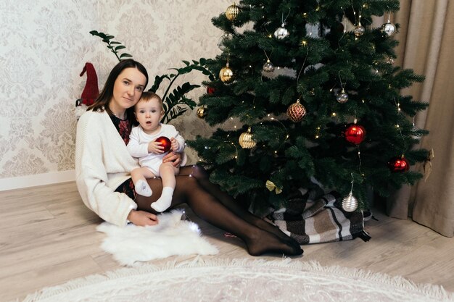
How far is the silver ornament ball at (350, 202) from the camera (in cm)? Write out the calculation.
Endpoints: (350, 192), (350, 212)
Actual size ~ 8.6 cm
Size in pixels = 212 - 192 = 20 px
Focal length ~ 360 px
Distance = focal length * actual size / size in pixels = 360 * 8.6 / 20 = 154.8 cm
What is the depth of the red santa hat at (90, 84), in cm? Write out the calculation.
Endpoints: (89, 62), (89, 106)
Actual size ~ 28.2 cm
Size in pixels = 106 - 62 = 44 px
Distance = focal length * actual size / size in pixels = 360 * 28.2 / 44 = 230.7 cm
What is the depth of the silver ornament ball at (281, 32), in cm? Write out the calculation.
Endpoints: (274, 36), (286, 29)
Actual size ~ 6.1 cm
Size in pixels = sqrt((286 - 274)**2 + (36 - 29)**2) = 14 px
Distance = focal length * actual size / size in pixels = 360 * 6.1 / 14 = 156.9 cm
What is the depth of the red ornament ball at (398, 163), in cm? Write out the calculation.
Endpoints: (388, 164), (409, 164)
Actual size ~ 9.5 cm
Size in pixels = 409 - 388 = 21 px
Distance = focal length * actual size / size in pixels = 360 * 9.5 / 21 = 162.9 cm
